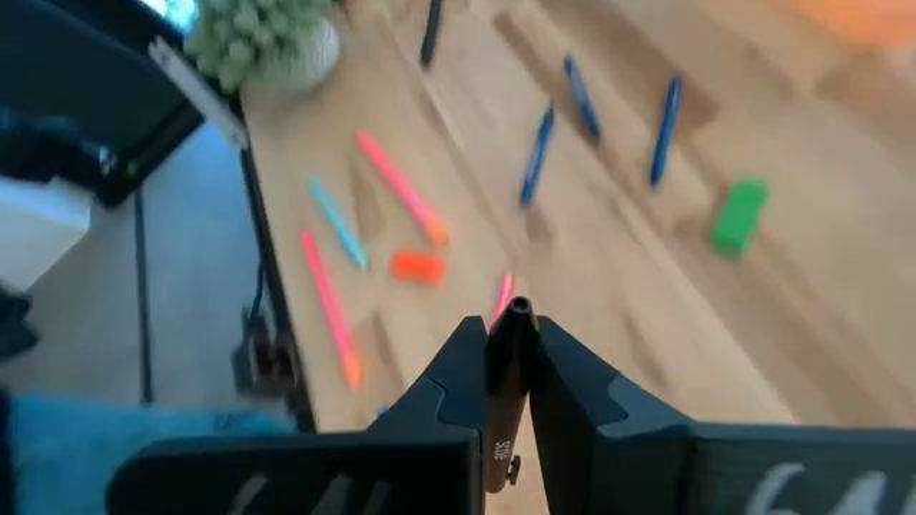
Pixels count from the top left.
the green eraser at (739,215) long side - 52 mm
